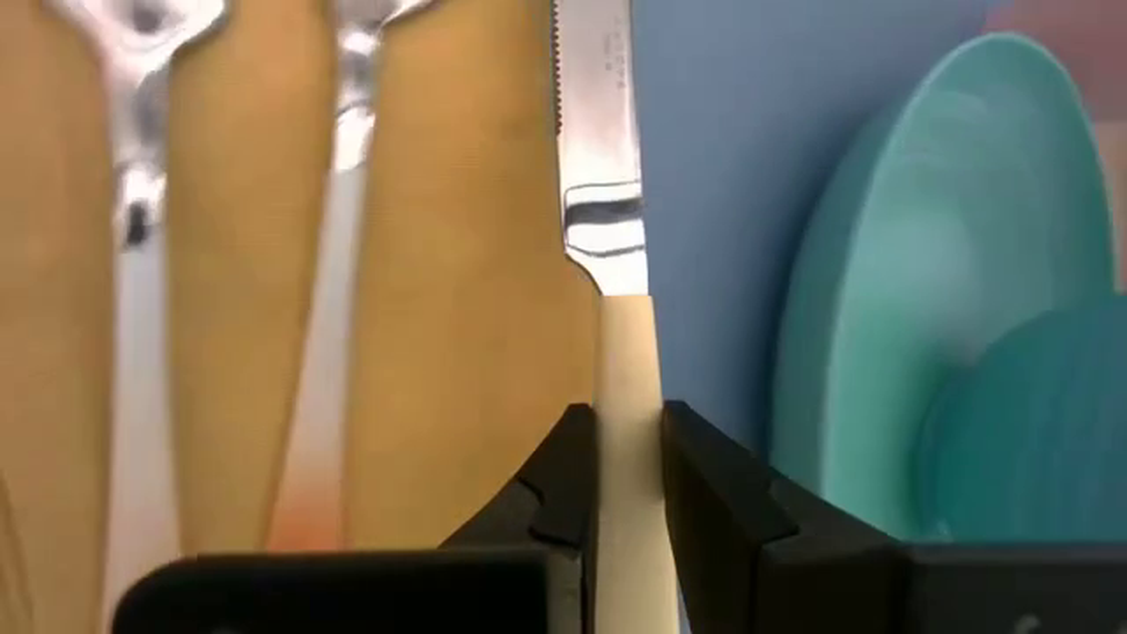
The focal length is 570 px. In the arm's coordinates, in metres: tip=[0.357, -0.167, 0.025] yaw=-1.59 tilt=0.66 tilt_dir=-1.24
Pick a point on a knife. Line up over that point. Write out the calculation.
Knife: pixel (606, 210)
Going straight down, the gripper lands at: (548, 395)
Offset right in the picture ≈ -0.001 m
Offset up in the picture ≈ 0.040 m
Picture right, in the arm's axes = (cos(yaw), sin(yaw)) = (cos(-1.59), sin(-1.59)) = (-0.019, -1.000)
Picture up, in the arm's axes = (-sin(yaw), cos(yaw)) = (1.000, -0.019)
Move = offset right × picture right + offset up × picture up = -0.001 × (-0.019, -1.000) + 0.040 × (1.000, -0.019) = (0.040, 0.000) m
Target = tip + move = (0.357, -0.167) + (0.040, 0.000) = (0.397, -0.167) m
Length of the move = √(0.040² + 0.000²) = 0.040 m
Already lined up (within 0.02 m)? 0.040 ≥ 0.02, so no
